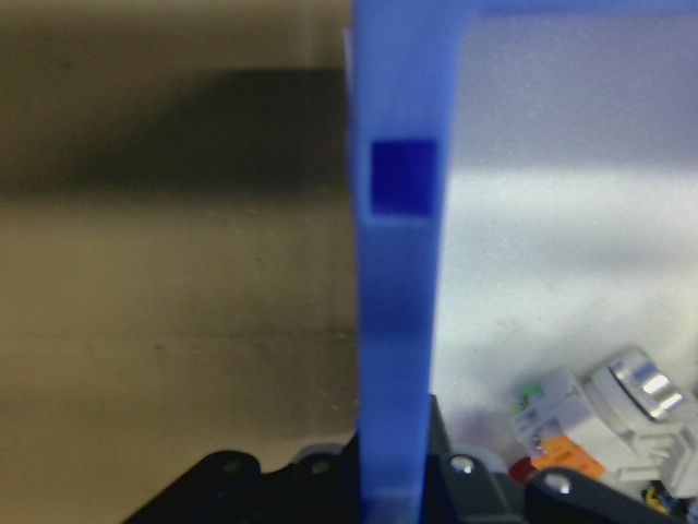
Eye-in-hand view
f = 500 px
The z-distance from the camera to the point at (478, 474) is eleven centimetres.
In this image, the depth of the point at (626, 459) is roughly twenty-one centimetres.
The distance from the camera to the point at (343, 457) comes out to twelve centimetres.
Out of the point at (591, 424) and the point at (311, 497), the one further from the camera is the point at (591, 424).
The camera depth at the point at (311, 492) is ten centimetres.
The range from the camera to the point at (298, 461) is twelve centimetres.
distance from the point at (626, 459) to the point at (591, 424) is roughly two centimetres
